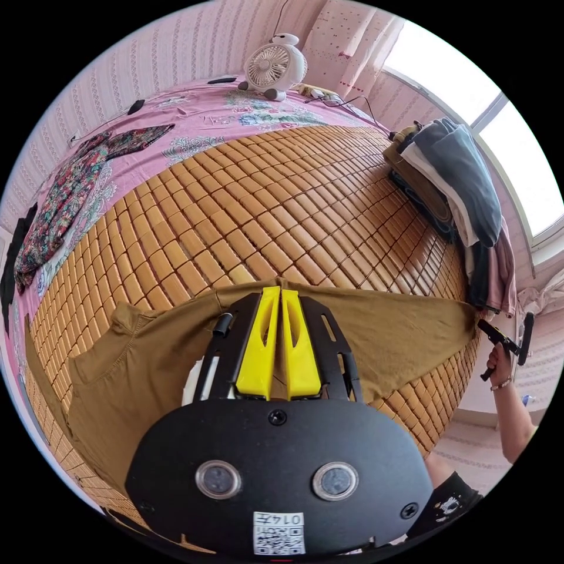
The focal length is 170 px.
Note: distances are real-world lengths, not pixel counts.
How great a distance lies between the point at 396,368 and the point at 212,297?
0.836 feet

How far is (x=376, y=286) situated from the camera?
0.21 m

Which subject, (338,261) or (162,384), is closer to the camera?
(162,384)

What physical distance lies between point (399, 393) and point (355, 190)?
0.34 meters

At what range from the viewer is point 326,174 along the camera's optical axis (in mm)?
249

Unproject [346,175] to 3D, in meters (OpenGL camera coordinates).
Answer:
(0.121, 0.217, -0.262)

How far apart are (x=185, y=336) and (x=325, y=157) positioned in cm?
37.8

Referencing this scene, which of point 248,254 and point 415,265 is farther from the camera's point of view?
point 415,265

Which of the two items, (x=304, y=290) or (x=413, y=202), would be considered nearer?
(x=304, y=290)

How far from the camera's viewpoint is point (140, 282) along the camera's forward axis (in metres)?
0.15

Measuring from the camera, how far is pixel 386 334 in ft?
0.64

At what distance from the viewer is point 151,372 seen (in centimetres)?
12.7

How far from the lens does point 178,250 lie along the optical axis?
6.65 inches

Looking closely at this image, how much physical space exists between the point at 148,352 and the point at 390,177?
1.765 feet

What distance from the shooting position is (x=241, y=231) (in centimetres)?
19.0

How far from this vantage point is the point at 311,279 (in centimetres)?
19.2

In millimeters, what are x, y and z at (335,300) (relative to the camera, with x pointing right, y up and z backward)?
(62, -14, -191)

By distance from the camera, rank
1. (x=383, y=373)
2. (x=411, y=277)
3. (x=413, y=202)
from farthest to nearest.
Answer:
(x=413, y=202) → (x=411, y=277) → (x=383, y=373)

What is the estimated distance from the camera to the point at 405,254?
241mm

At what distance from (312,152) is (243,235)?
0.24 meters

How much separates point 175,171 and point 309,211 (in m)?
0.23

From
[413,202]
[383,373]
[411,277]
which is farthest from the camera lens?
[413,202]

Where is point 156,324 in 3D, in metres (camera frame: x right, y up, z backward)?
(-0.130, -0.037, -0.138)
